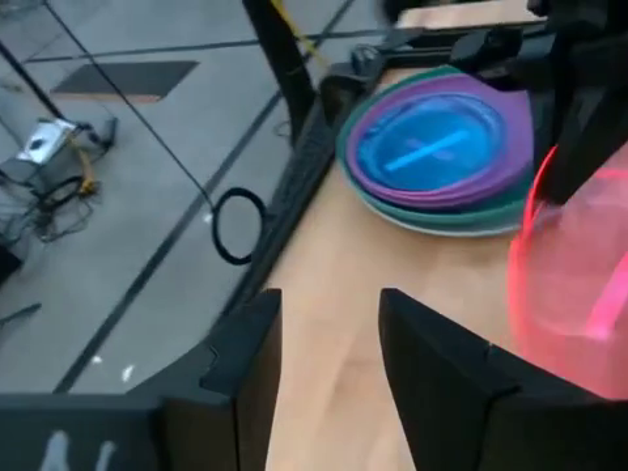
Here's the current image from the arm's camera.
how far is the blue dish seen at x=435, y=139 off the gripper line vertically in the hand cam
A correction of 0.2cm up.
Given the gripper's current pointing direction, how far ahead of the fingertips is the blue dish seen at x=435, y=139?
Approx. 36.7cm.
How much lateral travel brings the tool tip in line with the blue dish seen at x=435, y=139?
It's 13.7cm to the right.
